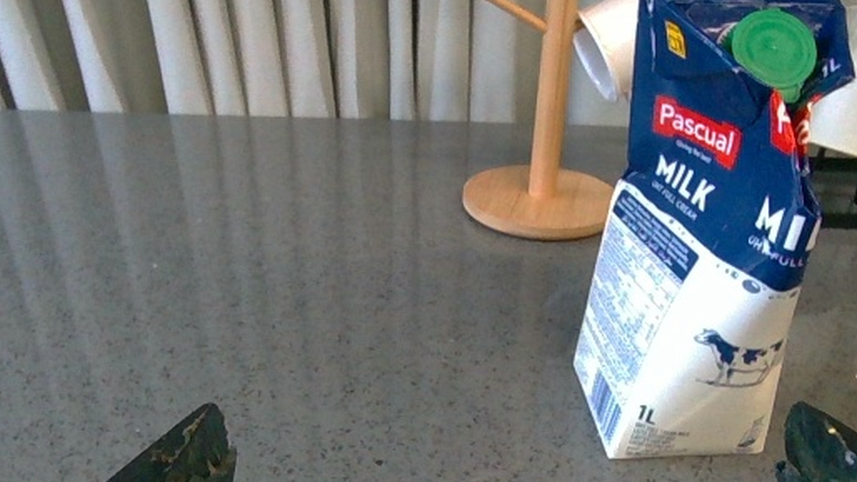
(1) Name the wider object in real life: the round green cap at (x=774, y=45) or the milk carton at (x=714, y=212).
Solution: the milk carton
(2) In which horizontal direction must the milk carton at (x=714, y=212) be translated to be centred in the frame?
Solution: left
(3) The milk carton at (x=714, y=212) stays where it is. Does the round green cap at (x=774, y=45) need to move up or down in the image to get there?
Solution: down
